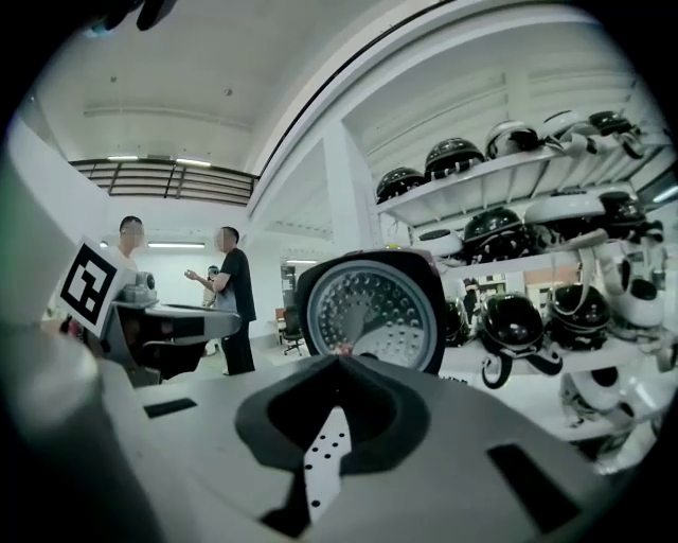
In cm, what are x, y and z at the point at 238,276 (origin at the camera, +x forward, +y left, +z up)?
(118.4, 83.3, -1.9)

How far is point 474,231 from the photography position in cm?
58.2

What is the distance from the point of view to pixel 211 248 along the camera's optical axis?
3121 mm

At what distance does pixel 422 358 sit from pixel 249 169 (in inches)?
223.28

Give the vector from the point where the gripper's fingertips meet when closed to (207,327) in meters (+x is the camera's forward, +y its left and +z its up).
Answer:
(0.024, 0.129, -0.001)

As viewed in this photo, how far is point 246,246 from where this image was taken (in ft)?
11.998

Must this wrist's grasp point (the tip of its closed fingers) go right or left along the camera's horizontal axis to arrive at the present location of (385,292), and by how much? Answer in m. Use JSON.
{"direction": "right", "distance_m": 0.074}

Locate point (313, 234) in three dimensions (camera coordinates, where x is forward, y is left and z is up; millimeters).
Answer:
(3631, 640, 908)

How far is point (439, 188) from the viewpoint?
2.033 feet

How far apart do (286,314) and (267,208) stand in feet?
8.455

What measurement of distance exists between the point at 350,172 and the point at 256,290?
148.25 inches

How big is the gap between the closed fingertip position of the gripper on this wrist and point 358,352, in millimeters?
187

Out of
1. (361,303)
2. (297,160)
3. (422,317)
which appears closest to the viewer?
(422,317)

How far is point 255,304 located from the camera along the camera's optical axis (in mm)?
3702

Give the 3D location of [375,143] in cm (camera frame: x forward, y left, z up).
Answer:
(142.1, -37.5, 139.8)

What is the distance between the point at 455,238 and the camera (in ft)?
2.191

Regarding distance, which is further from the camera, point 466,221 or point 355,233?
point 466,221

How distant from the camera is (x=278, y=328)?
3693mm

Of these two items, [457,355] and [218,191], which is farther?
[218,191]

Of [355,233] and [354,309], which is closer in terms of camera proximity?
[354,309]

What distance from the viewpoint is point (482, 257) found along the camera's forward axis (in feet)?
1.733

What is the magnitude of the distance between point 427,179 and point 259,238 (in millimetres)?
3639

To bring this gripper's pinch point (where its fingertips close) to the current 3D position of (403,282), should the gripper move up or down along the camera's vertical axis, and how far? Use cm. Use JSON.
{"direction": "up", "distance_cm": 4.1}

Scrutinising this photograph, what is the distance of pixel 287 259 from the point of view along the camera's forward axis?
16.304 feet

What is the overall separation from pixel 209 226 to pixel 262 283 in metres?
1.961

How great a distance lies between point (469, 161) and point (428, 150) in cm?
148.6

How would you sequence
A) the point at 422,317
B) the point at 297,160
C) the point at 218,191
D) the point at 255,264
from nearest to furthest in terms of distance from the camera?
the point at 422,317 → the point at 297,160 → the point at 218,191 → the point at 255,264
